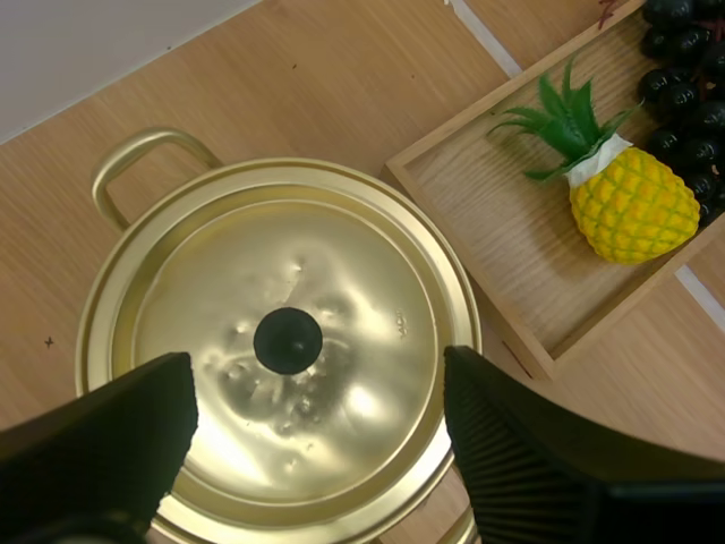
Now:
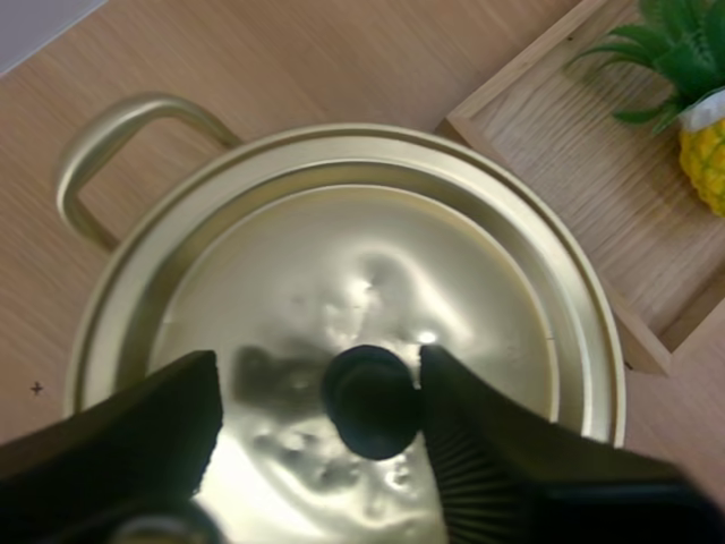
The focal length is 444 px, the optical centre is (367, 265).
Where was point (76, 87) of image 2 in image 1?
[114, 121]
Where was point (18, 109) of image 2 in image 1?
[70, 134]
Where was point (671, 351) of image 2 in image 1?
[553, 359]
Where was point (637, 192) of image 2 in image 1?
[540, 233]
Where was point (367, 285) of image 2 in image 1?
[299, 268]
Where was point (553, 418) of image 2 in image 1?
[424, 378]
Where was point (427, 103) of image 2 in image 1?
[378, 153]
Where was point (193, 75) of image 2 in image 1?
[201, 119]
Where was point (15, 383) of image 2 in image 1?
[33, 336]
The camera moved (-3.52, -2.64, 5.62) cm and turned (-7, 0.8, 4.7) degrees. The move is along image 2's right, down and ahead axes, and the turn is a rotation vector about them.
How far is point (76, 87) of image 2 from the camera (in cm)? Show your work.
In image 1: (114, 121)
Lens distortion: small
Without the rotation = (114, 121) rotated by (7, -0.8, -4.7) degrees = (80, 80)
Parallax in y = 80 - 87 = -7 px, too small to triangulate
Depth by eye ≈ 20.8 cm
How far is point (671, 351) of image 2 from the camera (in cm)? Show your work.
In image 1: (553, 359)
Lens distortion: small
Without the rotation = (553, 359) rotated by (7, -0.8, -4.7) degrees = (548, 288)
Parallax in x = 548 - 671 = -123 px
Pixels from centre = 548 - 367 = 181 px
Depth = (focal length · move right - pixels from centre · move ahead) / parallax = (444 · (-3.52) - 181 · 5.62) / (-123) = (-1562.88 - 1017.22) / (-123) = -2580.1 / (-123) = 21.0 cm
